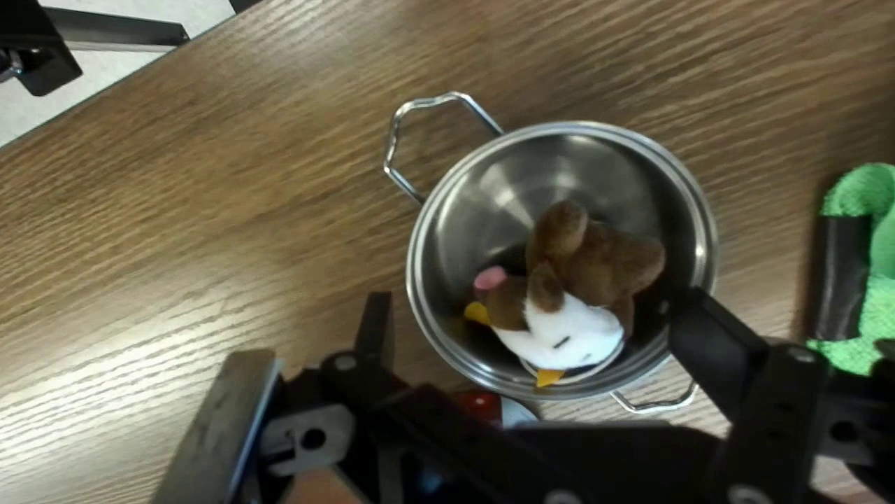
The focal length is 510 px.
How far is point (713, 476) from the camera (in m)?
0.072
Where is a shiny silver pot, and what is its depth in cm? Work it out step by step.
Pixel: (559, 165)
Edges: (516, 396), (566, 122)
Span in pixels = sqrt((566 - 516)**2 + (396 - 122)**2) = 279 px
Physical span ~ 9.3 cm
Distance from the camera = focal length * physical span / span in pixels = 510 * 9.3 / 279 = 17.0 cm
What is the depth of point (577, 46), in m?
0.169
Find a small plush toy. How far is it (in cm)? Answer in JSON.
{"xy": [591, 263], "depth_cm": 14.9}
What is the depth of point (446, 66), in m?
0.175
